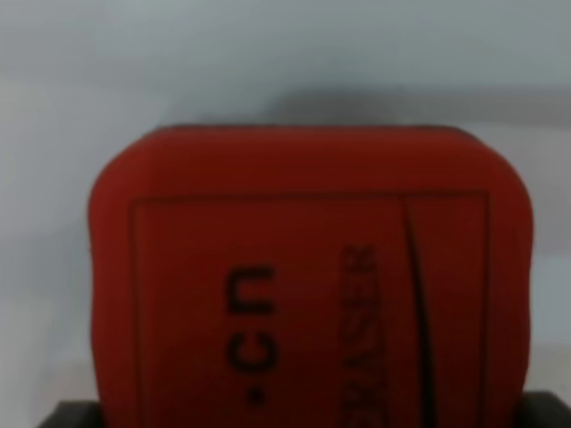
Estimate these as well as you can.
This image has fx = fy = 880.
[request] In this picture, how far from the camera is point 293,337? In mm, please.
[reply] 108 millimeters.
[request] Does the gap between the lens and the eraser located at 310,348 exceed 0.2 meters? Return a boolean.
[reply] False
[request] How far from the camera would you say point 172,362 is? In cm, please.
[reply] 10.8 centimeters.
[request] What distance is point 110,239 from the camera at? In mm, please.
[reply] 106 millimeters.
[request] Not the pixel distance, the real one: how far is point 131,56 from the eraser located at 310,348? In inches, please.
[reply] 3.1 inches.
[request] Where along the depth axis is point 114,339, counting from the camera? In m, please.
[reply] 0.107 meters.
